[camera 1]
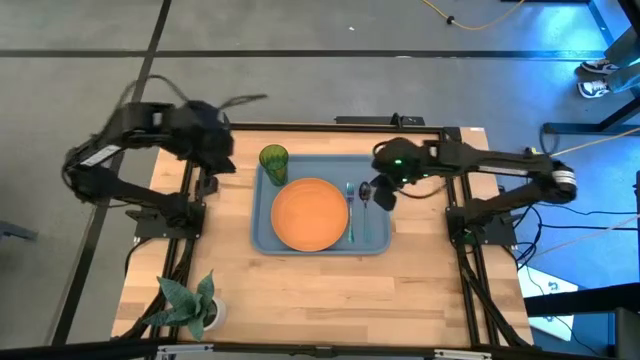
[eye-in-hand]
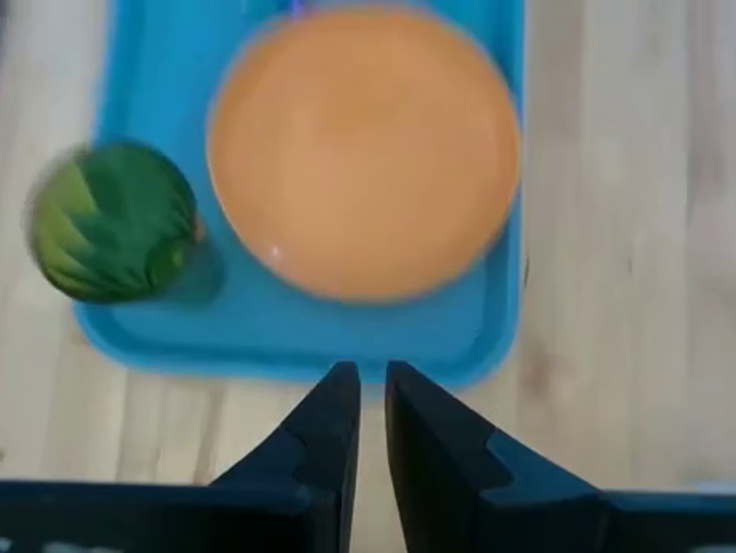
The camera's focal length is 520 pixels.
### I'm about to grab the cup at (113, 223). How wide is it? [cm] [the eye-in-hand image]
Approx. 9.0 cm.

